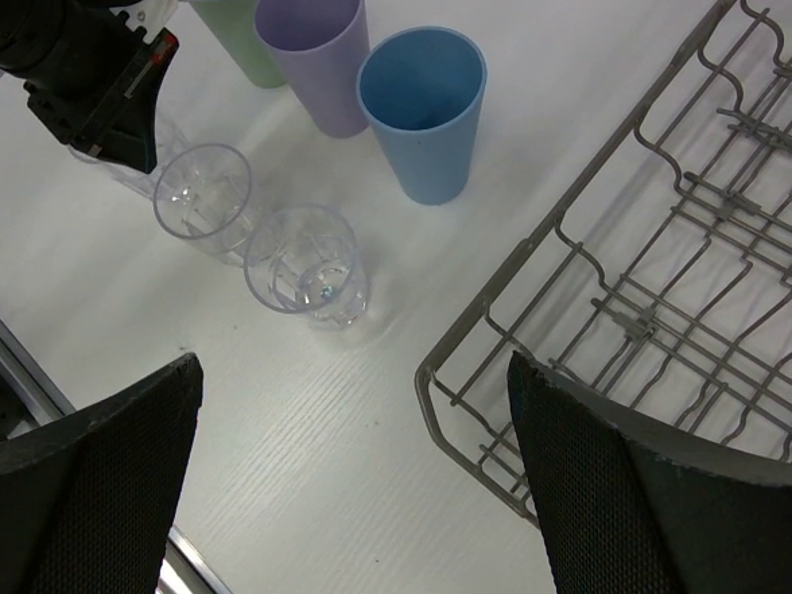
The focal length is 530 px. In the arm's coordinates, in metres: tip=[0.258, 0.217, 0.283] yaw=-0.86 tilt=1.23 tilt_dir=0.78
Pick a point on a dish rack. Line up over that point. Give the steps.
Dish rack: at (649, 286)
Where the gripper would land: (426, 442)
Error right in the picture: about 0.176 m
Error up in the picture: about 0.110 m
Picture right, in the arm's axes = (cos(yaw), sin(yaw)) = (cos(-0.86), sin(-0.86)) = (0.652, -0.758)
Picture up, in the arm's axes = (-sin(yaw), cos(yaw)) = (0.758, 0.652)
Move = error right * picture right + error up * picture up = 0.176 * (0.652, -0.758) + 0.110 * (0.758, 0.652) = (0.198, -0.062) m
New position = tip + move = (0.258, 0.217) + (0.198, -0.062) = (0.456, 0.155) m
Distance to move = sqrt(0.198^2 + (-0.062)^2) = 0.207 m
Lined up to begin with (within 0.02 m)? 0.207 >= 0.02, so no
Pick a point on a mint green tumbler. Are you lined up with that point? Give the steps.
Mint green tumbler: at (228, 16)
Where the gripper would land: (426, 442)
Error right in the picture: about -0.138 m
Error up in the picture: about 0.336 m
Picture right, in the arm's axes = (cos(yaw), sin(yaw)) = (cos(-0.86), sin(-0.86)) = (0.652, -0.758)
Picture up, in the arm's axes = (-sin(yaw), cos(yaw)) = (0.758, 0.652)
Move = error right * picture right + error up * picture up = -0.138 * (0.652, -0.758) + 0.336 * (0.758, 0.652) = (0.165, 0.324) m
New position = tip + move = (0.258, 0.217) + (0.165, 0.324) = (0.423, 0.541) m
Distance to move = sqrt(0.165^2 + 0.324^2) = 0.364 m
Lined up (within 0.02 m)? 0.364 >= 0.02, so no
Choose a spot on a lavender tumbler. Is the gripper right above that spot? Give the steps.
Lavender tumbler: at (311, 15)
Where the gripper would land: (426, 442)
Error right in the picture: about -0.071 m
Error up in the picture: about 0.338 m
Picture right, in the arm's axes = (cos(yaw), sin(yaw)) = (cos(-0.86), sin(-0.86)) = (0.652, -0.758)
Picture up, in the arm's axes = (-sin(yaw), cos(yaw)) = (0.758, 0.652)
Move = error right * picture right + error up * picture up = -0.071 * (0.652, -0.758) + 0.338 * (0.758, 0.652) = (0.210, 0.274) m
New position = tip + move = (0.258, 0.217) + (0.210, 0.274) = (0.468, 0.491) m
Distance to move = sqrt(0.210^2 + 0.274^2) = 0.345 m
Lined up (within 0.02 m)? 0.345 >= 0.02, so no
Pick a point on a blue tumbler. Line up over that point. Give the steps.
Blue tumbler: at (422, 82)
Where the gripper would land: (426, 442)
Error right in the picture: about 0.018 m
Error up in the picture: about 0.258 m
Picture right, in the arm's axes = (cos(yaw), sin(yaw)) = (cos(-0.86), sin(-0.86)) = (0.652, -0.758)
Picture up, in the arm's axes = (-sin(yaw), cos(yaw)) = (0.758, 0.652)
Move = error right * picture right + error up * picture up = 0.018 * (0.652, -0.758) + 0.258 * (0.758, 0.652) = (0.207, 0.155) m
New position = tip + move = (0.258, 0.217) + (0.207, 0.155) = (0.465, 0.372) m
Distance to move = sqrt(0.207^2 + 0.155^2) = 0.259 m
Lined up to begin with (within 0.02 m)? 0.259 >= 0.02, so no
